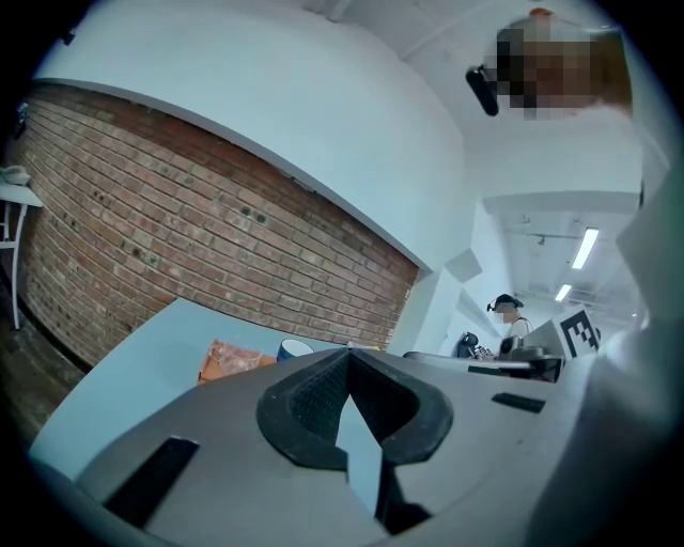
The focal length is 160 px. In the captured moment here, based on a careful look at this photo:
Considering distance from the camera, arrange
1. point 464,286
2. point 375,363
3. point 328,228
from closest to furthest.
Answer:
1. point 375,363
2. point 328,228
3. point 464,286

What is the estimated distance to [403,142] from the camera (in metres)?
0.78

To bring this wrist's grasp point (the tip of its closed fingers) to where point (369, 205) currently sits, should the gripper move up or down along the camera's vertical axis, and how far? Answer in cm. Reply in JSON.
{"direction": "up", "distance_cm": 36.2}

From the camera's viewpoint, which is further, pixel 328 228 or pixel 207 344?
pixel 328 228

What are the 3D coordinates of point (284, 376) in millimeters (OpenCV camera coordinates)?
(-31, 54, 72)

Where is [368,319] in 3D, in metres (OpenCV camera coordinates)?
(0.141, 0.295, 0.970)

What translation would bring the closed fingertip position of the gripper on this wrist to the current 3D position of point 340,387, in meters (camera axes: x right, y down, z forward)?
(-0.011, 0.023, -0.016)

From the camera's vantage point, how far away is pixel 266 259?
2.136 ft

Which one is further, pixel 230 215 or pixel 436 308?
pixel 436 308

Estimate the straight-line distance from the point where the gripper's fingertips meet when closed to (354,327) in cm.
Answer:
85.9

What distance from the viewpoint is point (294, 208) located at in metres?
0.68

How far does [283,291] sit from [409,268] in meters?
0.85

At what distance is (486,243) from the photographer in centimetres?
106.9

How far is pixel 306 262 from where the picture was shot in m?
0.74

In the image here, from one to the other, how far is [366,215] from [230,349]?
0.70 m

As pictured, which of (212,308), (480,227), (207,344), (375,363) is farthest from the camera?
(480,227)

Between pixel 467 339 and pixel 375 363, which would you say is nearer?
pixel 375 363

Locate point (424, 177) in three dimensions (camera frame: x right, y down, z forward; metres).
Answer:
(0.508, -0.607, 0.888)

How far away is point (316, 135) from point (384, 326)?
3.701ft

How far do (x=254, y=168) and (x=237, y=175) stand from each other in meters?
0.08

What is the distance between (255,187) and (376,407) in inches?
30.68

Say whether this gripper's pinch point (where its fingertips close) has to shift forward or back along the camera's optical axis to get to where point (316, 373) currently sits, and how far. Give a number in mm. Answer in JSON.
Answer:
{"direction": "back", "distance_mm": 33}

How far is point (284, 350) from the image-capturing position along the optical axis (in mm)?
288

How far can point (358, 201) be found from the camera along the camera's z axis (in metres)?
0.68

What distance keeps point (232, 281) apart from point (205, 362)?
44.0 cm

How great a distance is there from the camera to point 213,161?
0.48 meters

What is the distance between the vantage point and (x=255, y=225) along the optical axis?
2.007ft
